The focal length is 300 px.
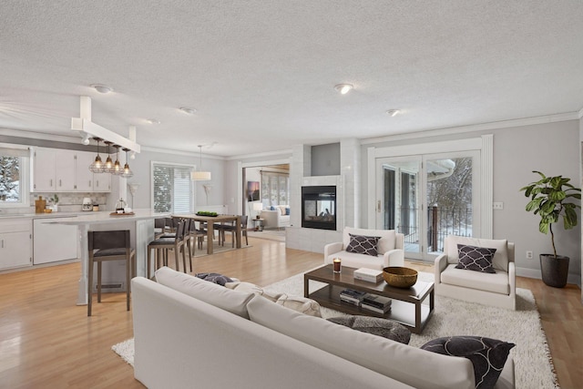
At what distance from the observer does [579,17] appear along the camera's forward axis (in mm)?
2002

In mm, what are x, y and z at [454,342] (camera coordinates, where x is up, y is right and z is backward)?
(-635, 695, -1265)

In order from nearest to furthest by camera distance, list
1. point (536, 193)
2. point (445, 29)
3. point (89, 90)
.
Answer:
point (445, 29)
point (89, 90)
point (536, 193)

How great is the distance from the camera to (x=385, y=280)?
3041 mm

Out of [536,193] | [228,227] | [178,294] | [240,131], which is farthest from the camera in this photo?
[228,227]

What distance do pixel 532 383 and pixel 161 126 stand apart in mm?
5712

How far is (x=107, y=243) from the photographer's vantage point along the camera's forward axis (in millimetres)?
3383

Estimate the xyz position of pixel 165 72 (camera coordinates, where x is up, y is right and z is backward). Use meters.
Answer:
(1.19, -1.23, -2.89)

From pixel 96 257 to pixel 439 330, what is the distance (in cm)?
375

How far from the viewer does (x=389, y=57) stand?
258cm

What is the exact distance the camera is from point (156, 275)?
88.2 inches

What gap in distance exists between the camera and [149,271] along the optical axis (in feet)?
14.2

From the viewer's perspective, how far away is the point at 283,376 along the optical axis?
3.94ft

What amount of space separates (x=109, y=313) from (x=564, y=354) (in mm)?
4371

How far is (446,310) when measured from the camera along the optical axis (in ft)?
10.9

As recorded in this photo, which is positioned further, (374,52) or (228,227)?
(228,227)

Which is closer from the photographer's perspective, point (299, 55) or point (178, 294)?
point (178, 294)

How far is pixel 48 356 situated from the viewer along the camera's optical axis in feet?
8.01

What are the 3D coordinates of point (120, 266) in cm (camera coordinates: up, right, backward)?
(-98, -233, -403)

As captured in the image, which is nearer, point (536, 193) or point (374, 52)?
point (374, 52)

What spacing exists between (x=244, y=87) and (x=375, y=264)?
2.85 metres

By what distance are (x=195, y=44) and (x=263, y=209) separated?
8.97 meters

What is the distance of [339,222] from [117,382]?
16.4 ft
